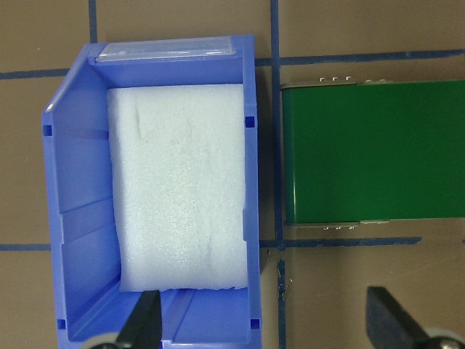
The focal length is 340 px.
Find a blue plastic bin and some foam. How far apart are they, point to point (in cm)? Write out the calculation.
Blue plastic bin: pixel (200, 318), depth ~ 36.9 cm
Foam: pixel (178, 148), depth ~ 41.9 cm
Gap in the image plane ~ 19.3 cm
Depth gap = 41.9 - 36.9 = 5.0 cm
Total distance = sqrt(gap in the image plane**2 + depth gap**2) = sqrt(19.3**2 + 5.0**2) = 19.9 cm
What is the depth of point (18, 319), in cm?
47.6
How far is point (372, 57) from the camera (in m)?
0.431
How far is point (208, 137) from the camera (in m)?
0.416
